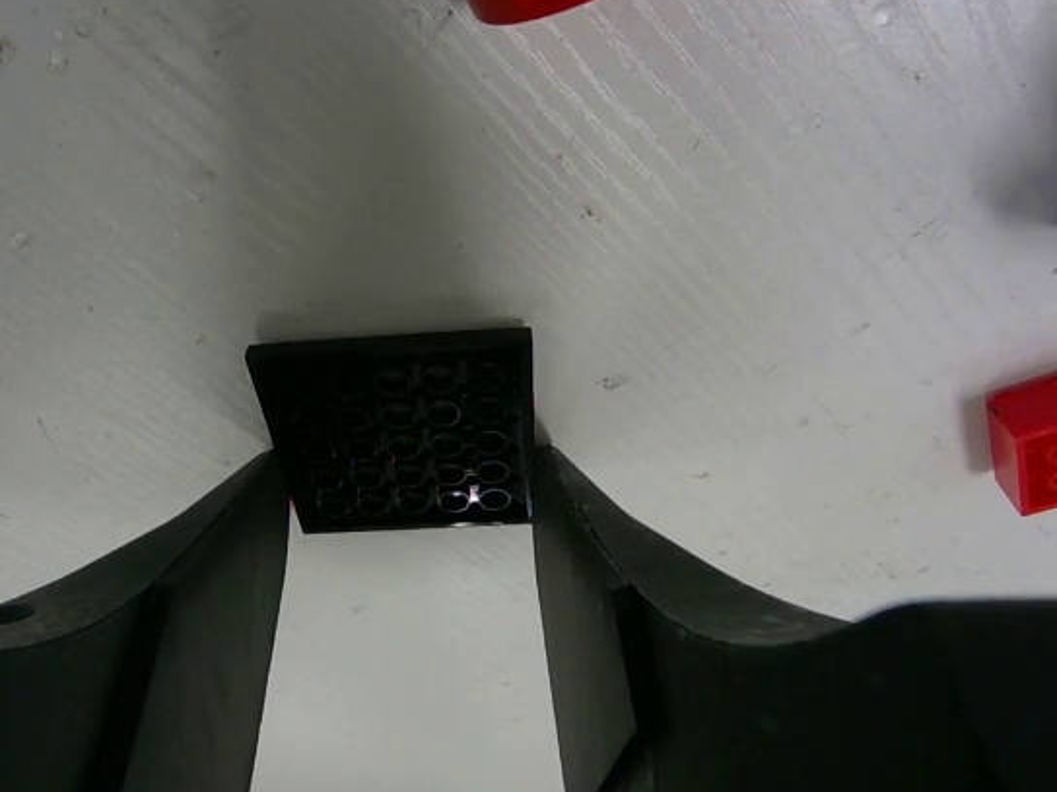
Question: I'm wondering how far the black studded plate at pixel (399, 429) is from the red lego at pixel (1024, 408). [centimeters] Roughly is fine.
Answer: 11 centimetres.

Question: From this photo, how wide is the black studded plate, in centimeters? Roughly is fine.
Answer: 5 centimetres.

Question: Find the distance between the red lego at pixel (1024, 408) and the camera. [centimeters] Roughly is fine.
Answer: 13 centimetres.

